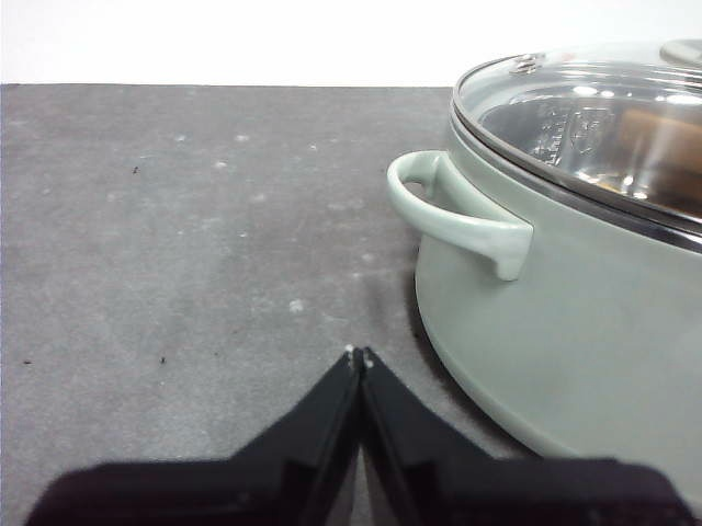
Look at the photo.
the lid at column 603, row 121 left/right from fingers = 160 mm right
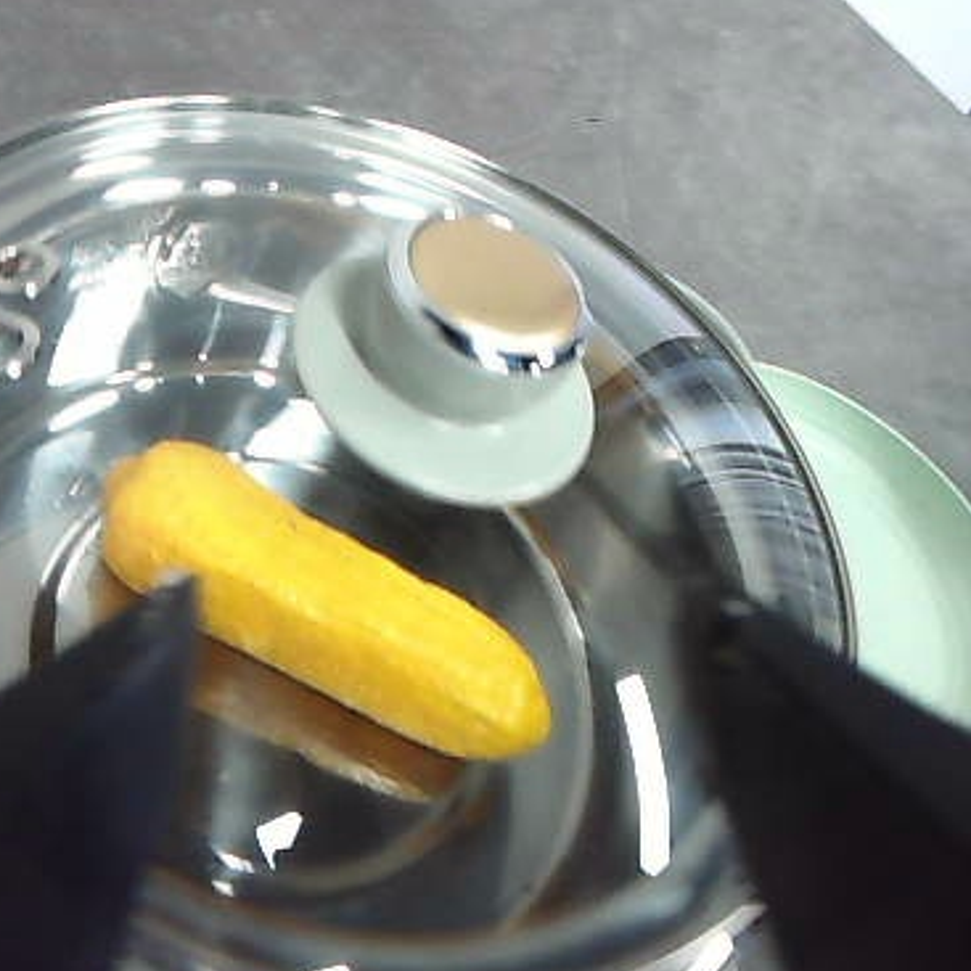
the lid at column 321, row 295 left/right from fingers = 27 mm left
